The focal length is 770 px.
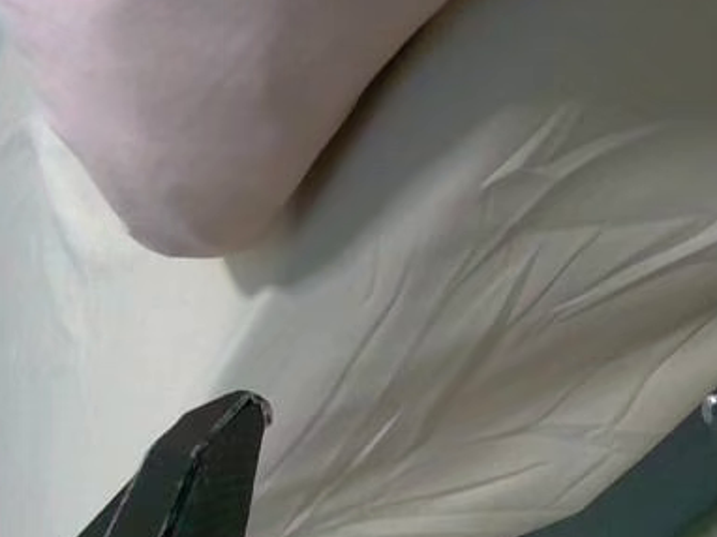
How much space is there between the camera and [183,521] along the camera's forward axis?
0.079 metres

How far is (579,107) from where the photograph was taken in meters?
0.242

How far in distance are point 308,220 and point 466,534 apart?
0.645ft

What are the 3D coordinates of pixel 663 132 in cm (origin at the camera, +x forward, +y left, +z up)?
(25.1, -10.4, 4.6)

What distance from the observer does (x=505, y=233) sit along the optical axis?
27.0 centimetres

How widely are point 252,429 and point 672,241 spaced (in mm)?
221

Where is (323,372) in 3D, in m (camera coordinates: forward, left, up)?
(0.304, 0.013, -0.041)

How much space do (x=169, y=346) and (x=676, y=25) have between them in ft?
0.854

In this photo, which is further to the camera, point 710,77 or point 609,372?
point 609,372

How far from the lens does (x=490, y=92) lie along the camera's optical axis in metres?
0.238

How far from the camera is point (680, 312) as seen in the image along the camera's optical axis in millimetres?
307

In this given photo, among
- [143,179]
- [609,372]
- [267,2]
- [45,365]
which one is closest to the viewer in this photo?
[267,2]

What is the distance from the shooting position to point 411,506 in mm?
369

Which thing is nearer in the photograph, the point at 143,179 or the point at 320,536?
the point at 143,179

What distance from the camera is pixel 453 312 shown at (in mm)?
290

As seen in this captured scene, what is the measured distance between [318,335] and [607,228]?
0.116m

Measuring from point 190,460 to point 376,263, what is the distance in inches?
7.55

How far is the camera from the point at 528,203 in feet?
0.862

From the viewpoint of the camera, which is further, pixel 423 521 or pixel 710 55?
pixel 423 521

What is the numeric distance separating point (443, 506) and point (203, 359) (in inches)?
5.44

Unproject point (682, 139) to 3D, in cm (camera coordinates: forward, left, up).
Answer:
(25.4, -11.2, 4.5)

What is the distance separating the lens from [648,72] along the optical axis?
0.775 feet

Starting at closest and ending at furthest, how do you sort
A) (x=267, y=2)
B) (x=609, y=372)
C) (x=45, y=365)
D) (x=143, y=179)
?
(x=267, y=2) < (x=143, y=179) < (x=609, y=372) < (x=45, y=365)
